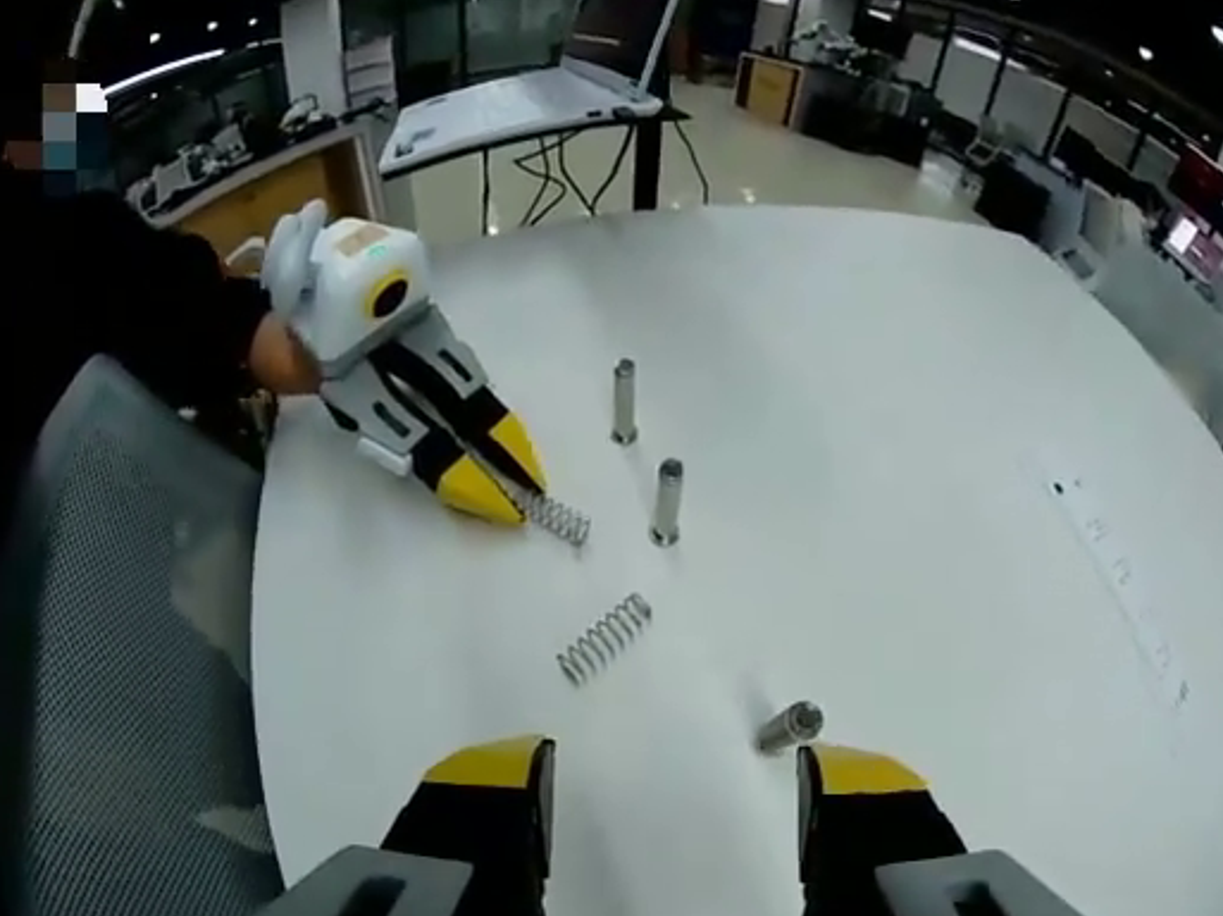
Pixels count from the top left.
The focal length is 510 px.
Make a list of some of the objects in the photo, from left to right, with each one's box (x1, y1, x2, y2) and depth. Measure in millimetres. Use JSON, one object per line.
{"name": "metal pin", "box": [610, 358, 637, 446], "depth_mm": 264}
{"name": "metal pin", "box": [651, 458, 682, 546], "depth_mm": 254}
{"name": "metal pin", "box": [756, 701, 825, 754], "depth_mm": 174}

